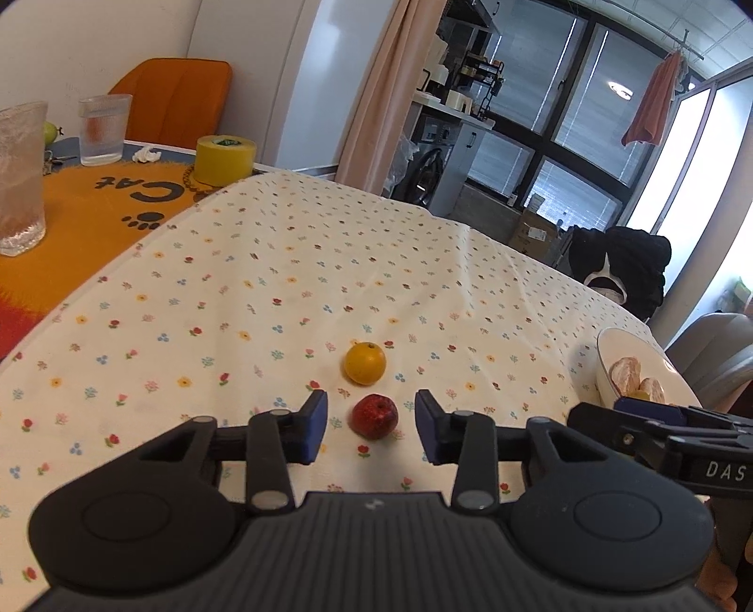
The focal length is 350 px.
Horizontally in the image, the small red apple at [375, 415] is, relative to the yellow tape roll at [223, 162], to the right.
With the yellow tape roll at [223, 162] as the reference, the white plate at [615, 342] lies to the right in the picture.
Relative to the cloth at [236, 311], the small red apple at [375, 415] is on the right in the image.
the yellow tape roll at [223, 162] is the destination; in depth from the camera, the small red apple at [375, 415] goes farther
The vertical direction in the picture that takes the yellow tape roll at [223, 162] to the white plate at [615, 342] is down.
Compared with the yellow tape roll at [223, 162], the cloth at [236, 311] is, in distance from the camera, closer.
